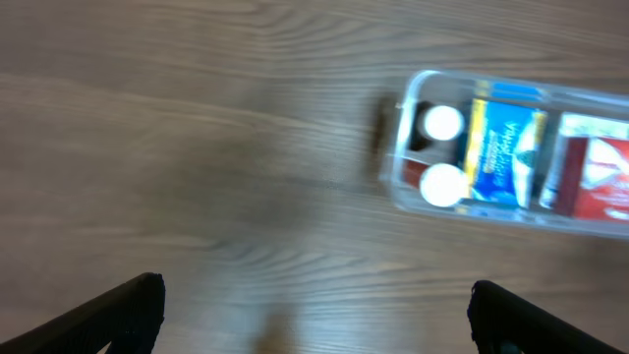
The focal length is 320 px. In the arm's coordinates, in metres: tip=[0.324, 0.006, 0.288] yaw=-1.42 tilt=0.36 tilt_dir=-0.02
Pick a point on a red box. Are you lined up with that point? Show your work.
Red box: pixel (593, 198)
Spot straight below the gripper: (299, 180)
Gap right in the picture ≈ 0.305 m
Gap up in the picture ≈ -0.008 m
Picture right, in the arm's axes = (cos(yaw), sin(yaw)) = (cos(-1.42), sin(-1.42)) = (0.150, -0.989)
Picture up, in the arm's axes = (-sin(yaw), cos(yaw)) = (0.989, 0.150)
Move = gap right × picture right + gap up × picture up = 0.305 × (0.150, -0.989) + (-0.008) × (0.989, 0.150) = (0.038, -0.303) m
Target = tip + move = (0.324, 0.006) + (0.038, -0.303) = (0.362, -0.297) m
Distance to move = √(0.038² + (-0.303)²) = 0.305 m
Lined up (within 0.02 m)? 0.305 ≥ 0.02, so no
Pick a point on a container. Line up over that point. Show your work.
Container: pixel (448, 88)
Spot straight below the gripper: (299, 180)
Gap right in the picture ≈ 0.149 m
Gap up in the picture ≈ 0.102 m
Picture right, in the arm's axes = (cos(yaw), sin(yaw)) = (cos(-1.42), sin(-1.42)) = (0.150, -0.989)
Picture up, in the arm's axes = (-sin(yaw), cos(yaw)) = (0.989, 0.150)
Move = gap right × picture right + gap up × picture up = 0.149 × (0.150, -0.989) + 0.102 × (0.989, 0.150) = (0.123, -0.132) m
Target = tip + move = (0.324, 0.006) + (0.123, -0.132) = (0.447, -0.126) m
Distance to move = √(0.123² + (-0.132)²) = 0.180 m
Already lined up (within 0.02 m)? 0.180 ≥ 0.02, so no
